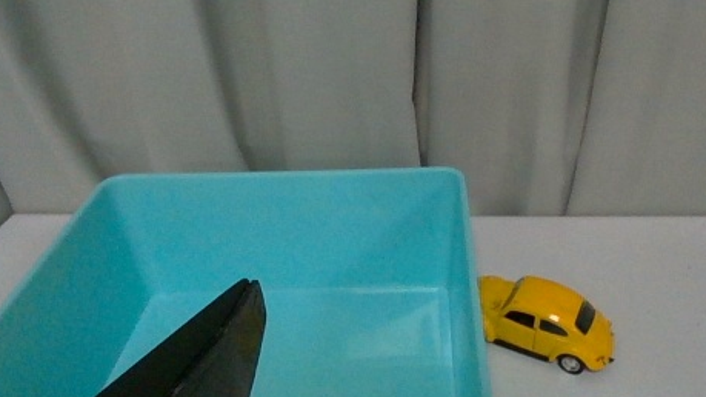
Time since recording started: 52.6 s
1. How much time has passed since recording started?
52.6 s
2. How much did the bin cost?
Can't tell from the photo.
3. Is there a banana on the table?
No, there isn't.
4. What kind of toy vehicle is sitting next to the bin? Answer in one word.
Car
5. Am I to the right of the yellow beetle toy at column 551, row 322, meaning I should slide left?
No.
